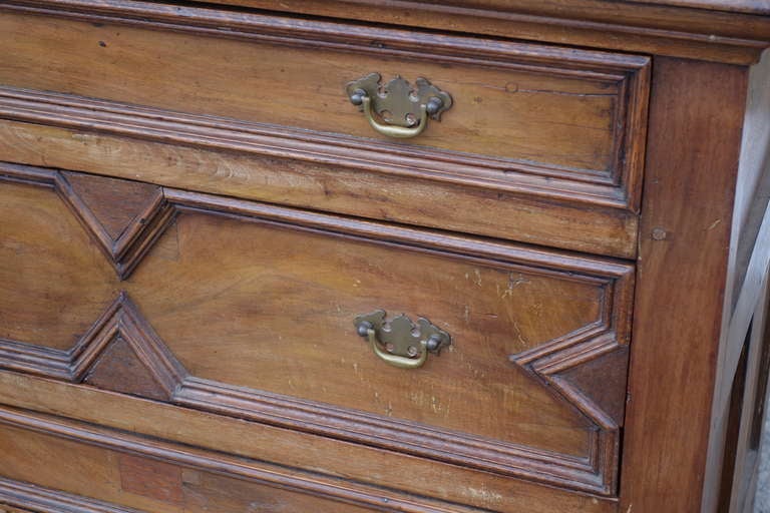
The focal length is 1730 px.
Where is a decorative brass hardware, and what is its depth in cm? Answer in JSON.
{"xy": [398, 104], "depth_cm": 160.7}
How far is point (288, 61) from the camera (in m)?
1.632
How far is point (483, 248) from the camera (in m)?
1.644
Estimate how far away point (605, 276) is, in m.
1.613
